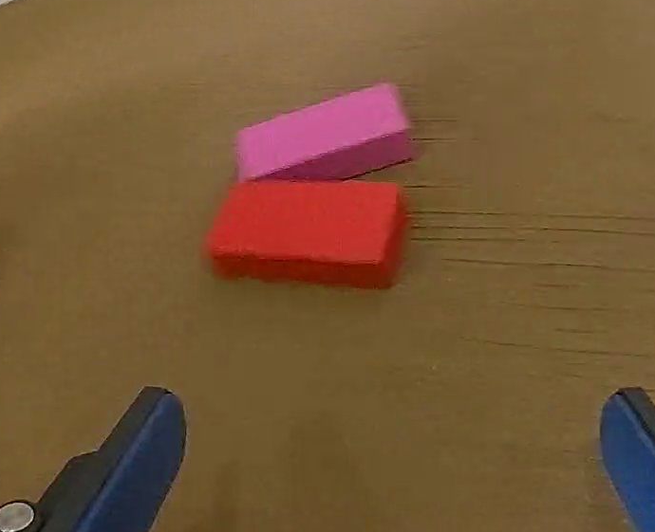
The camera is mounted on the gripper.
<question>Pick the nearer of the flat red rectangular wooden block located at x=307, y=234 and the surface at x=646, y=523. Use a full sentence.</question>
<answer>Out of the flat red rectangular wooden block located at x=307, y=234 and the surface at x=646, y=523, closest to the camera is the surface at x=646, y=523.</answer>
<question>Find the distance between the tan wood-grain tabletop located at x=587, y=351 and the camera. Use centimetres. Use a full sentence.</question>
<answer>Seen from the camera, the tan wood-grain tabletop located at x=587, y=351 lies at a depth of 15.1 cm.</answer>
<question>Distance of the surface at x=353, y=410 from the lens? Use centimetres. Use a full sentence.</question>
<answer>Seen from the camera, the surface at x=353, y=410 lies at a depth of 15.4 cm.</answer>
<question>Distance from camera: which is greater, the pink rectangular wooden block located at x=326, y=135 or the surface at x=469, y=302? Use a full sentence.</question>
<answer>Between the pink rectangular wooden block located at x=326, y=135 and the surface at x=469, y=302, the object deeper in the scene is the pink rectangular wooden block located at x=326, y=135.</answer>
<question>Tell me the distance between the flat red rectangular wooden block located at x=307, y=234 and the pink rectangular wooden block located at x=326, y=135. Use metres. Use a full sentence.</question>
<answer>The flat red rectangular wooden block located at x=307, y=234 and the pink rectangular wooden block located at x=326, y=135 are 0.041 m apart.</answer>
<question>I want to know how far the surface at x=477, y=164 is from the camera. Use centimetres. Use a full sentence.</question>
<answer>The distance from the camera to the surface at x=477, y=164 is 18.8 cm.</answer>
